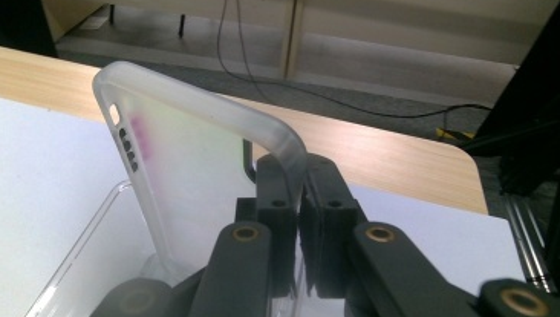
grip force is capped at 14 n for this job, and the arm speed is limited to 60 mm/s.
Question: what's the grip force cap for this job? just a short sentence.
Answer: the grip force is capped at 14 n.

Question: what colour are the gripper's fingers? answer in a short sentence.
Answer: the gripper's fingers are black.

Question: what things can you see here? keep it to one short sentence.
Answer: there's a phone case held in a black gripper, a clear plastic container, a table and some cables on the floor.

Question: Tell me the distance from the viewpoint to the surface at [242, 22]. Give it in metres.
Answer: 1.36

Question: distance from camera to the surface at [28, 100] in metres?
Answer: 0.34

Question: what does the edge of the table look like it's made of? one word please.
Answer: wood

